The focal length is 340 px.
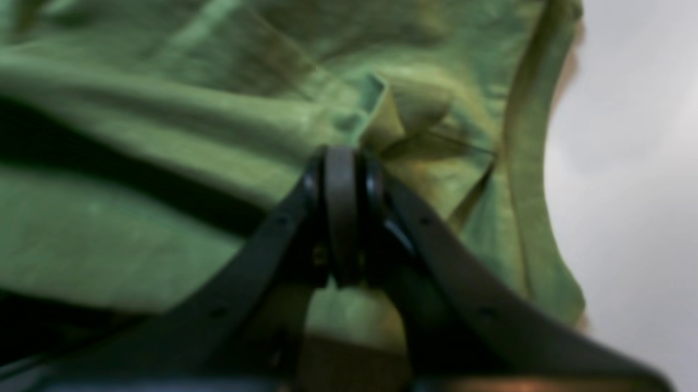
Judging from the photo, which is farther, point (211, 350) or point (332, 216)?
point (332, 216)

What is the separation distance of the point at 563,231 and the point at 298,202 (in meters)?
0.129

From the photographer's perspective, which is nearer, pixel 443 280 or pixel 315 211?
pixel 443 280

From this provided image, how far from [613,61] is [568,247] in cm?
9.5

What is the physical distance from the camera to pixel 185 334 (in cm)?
5.3

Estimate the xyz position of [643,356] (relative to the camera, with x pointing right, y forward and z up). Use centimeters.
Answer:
(13.2, 14.6, -7.3)

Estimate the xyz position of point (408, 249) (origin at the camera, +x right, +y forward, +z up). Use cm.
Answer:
(1.4, 7.7, -1.2)

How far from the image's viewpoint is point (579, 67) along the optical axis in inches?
6.29

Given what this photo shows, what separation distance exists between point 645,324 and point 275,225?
0.174 meters

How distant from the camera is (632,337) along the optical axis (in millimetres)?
147

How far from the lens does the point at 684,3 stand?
16.3cm

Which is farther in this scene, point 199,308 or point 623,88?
point 623,88

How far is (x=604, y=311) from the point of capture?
148 millimetres

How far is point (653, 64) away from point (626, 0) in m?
0.035

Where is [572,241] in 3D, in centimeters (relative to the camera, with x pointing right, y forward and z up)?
(10.3, 15.1, -2.1)

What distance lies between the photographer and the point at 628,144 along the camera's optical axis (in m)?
0.156

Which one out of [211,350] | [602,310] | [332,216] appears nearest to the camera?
[211,350]

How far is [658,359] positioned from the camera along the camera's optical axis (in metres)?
0.145

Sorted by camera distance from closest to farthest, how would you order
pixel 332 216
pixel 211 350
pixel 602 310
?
pixel 211 350 < pixel 332 216 < pixel 602 310

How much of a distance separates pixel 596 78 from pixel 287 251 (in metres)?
0.173

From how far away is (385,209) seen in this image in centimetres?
8.9

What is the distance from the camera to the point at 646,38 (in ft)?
0.529
